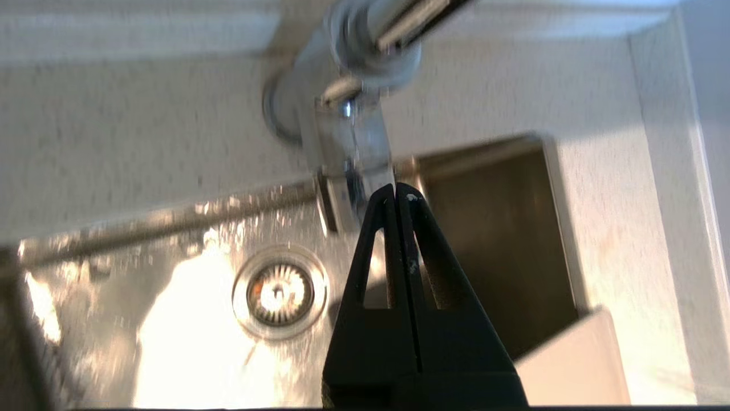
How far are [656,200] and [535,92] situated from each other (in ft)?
0.645

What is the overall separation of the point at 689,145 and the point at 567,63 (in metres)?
0.152

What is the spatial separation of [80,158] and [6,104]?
45 mm

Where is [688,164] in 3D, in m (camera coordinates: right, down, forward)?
(0.343, -0.051, 0.394)

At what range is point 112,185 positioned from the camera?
0.228 meters

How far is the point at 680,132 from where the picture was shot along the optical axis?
39.3 centimetres

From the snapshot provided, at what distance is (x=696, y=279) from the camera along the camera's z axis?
1.365ft

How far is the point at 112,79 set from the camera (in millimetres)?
233

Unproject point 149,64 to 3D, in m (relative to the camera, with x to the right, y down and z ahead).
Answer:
(-0.143, -0.097, 0.241)

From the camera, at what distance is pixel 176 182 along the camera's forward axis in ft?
0.793

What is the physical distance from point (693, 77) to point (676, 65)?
0.83 inches

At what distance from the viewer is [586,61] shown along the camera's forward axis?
0.411 metres

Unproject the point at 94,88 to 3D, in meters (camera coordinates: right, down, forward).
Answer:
(-0.170, -0.078, 0.230)

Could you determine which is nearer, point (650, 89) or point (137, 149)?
point (137, 149)

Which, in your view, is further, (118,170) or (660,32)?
(660,32)

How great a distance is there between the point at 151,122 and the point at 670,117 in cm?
49.3

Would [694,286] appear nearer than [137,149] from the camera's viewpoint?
No

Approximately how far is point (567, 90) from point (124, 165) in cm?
42.0

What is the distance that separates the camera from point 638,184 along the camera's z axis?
428mm

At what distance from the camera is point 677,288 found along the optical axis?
432mm

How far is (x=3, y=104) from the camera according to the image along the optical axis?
21.1 centimetres
